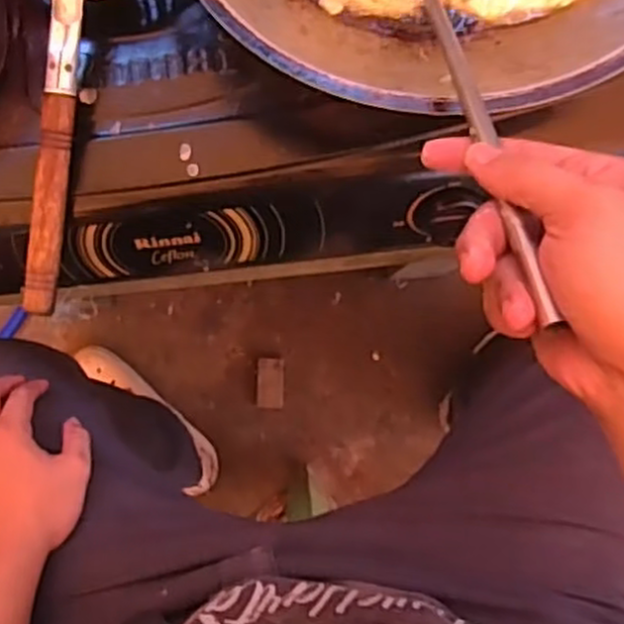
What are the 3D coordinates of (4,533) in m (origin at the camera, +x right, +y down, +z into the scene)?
(-0.216, 0.153, 0.508)

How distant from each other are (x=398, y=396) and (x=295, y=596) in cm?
68.9

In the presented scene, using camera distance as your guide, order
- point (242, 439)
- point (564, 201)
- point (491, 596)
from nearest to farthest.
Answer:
point (564, 201) → point (491, 596) → point (242, 439)

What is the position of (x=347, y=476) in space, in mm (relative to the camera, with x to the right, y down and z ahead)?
(42, 232, 1112)

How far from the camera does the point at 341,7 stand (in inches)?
18.53

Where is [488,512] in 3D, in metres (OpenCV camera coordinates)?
(0.114, 0.132, 0.537)

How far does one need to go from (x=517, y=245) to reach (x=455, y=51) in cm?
12.4

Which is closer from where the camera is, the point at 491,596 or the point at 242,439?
the point at 491,596

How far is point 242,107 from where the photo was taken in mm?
528

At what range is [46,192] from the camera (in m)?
0.491

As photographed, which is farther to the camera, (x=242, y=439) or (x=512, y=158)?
(x=242, y=439)

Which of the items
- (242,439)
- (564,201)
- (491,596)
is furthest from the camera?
(242,439)

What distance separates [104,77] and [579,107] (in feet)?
1.085

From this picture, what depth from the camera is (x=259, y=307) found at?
1.128m

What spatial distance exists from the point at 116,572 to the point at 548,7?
46.3cm

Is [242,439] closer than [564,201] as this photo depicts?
No

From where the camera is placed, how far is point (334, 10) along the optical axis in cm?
47.1

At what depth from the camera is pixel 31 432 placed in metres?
0.551

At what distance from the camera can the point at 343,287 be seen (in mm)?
1130

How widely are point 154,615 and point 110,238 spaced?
0.260 metres

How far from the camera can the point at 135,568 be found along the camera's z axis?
521mm

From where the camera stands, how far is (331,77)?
41.4 centimetres

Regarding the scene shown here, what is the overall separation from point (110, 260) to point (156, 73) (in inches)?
5.82
